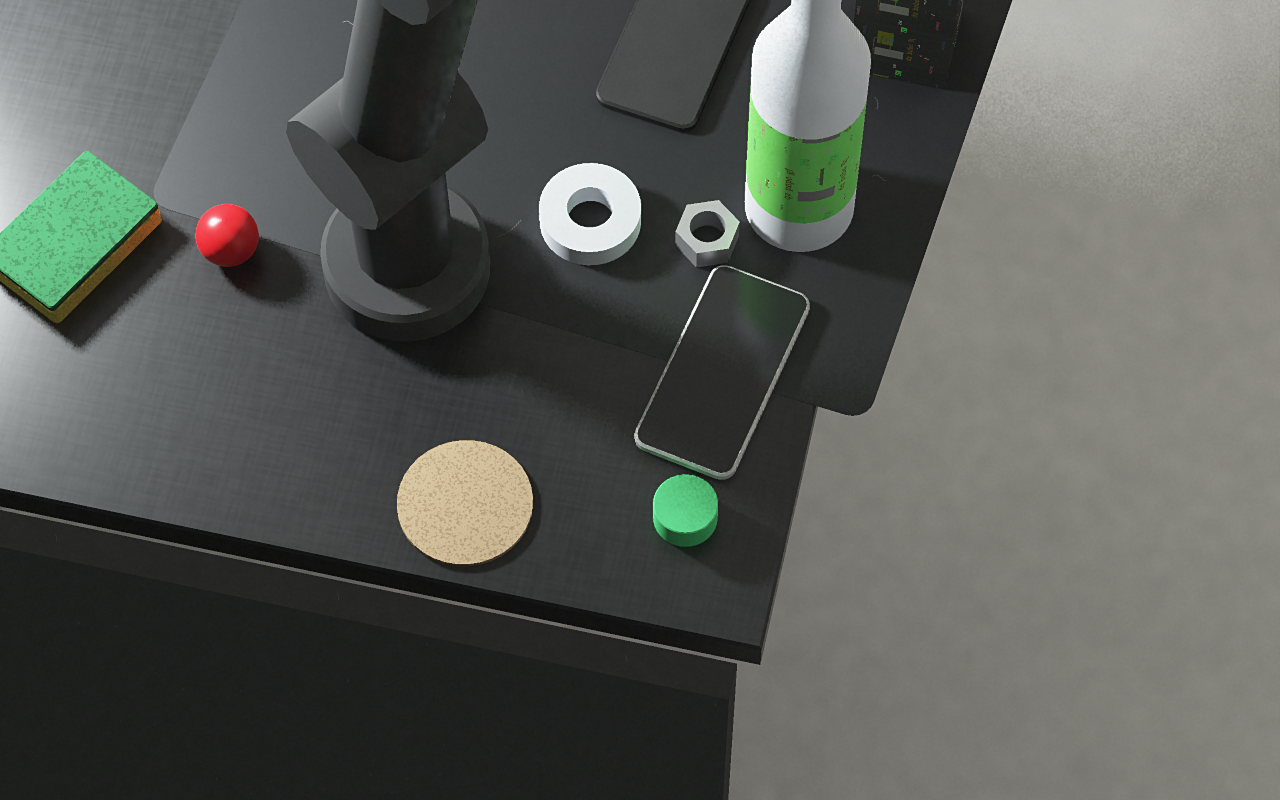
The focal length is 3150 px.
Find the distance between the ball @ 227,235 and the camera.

7.0 feet

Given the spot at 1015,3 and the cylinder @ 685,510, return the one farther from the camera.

the spot at 1015,3

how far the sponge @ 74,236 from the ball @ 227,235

0.4 feet

